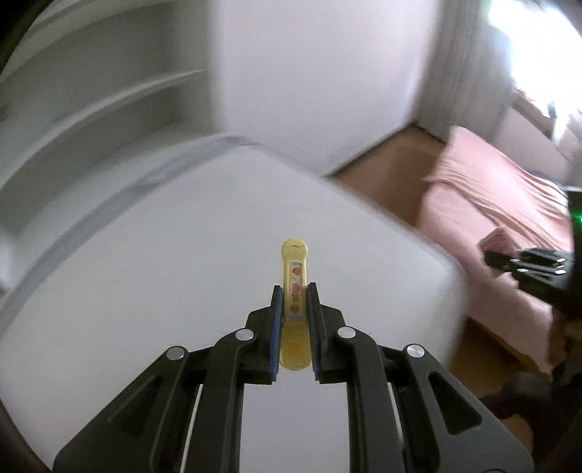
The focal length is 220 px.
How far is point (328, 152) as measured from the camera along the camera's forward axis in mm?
1101

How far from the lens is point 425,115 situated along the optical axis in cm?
215.9

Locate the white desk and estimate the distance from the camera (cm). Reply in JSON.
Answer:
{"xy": [146, 273], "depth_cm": 18.7}

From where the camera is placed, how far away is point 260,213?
24.6 cm

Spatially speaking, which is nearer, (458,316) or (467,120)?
(458,316)

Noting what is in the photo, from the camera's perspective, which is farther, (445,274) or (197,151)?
(197,151)

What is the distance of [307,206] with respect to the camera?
259mm

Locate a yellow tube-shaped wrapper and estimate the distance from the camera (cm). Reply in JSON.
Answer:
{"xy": [295, 269], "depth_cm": 12.2}

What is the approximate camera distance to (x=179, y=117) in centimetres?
37.3

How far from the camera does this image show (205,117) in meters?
0.321

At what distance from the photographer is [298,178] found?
29.0 centimetres

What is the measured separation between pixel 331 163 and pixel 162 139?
997 mm

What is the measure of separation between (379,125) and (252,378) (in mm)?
1786

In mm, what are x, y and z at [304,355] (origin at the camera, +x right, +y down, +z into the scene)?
(6, 54, 92)

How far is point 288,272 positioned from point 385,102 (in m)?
1.676

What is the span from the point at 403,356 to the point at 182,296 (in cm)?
17.9

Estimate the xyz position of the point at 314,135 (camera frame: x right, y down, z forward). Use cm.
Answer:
(10.3, -45.1, 92.4)

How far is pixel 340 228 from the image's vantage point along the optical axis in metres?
0.241

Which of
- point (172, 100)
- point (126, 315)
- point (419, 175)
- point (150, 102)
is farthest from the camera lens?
point (419, 175)
